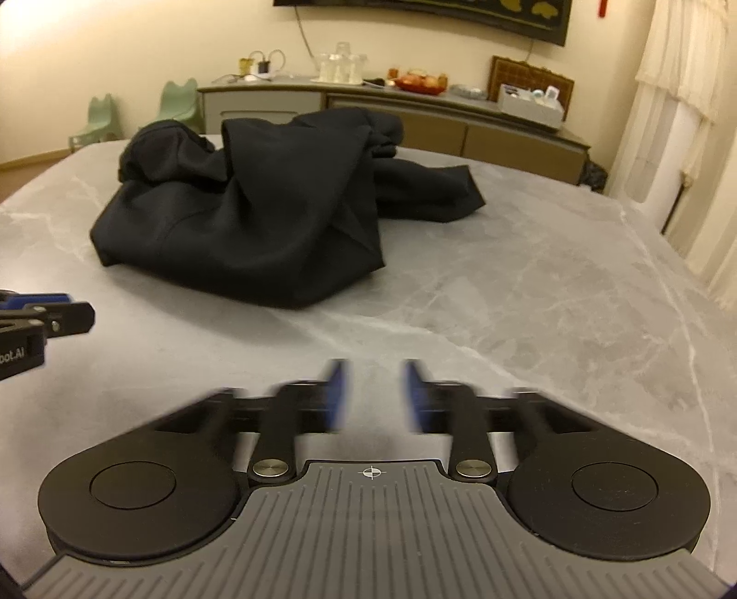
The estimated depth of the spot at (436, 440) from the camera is 18cm.
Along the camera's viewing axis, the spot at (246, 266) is 21cm out.
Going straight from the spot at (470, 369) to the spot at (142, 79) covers 249cm.
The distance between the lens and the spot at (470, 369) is 22cm.
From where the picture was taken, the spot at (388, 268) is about 29cm away.
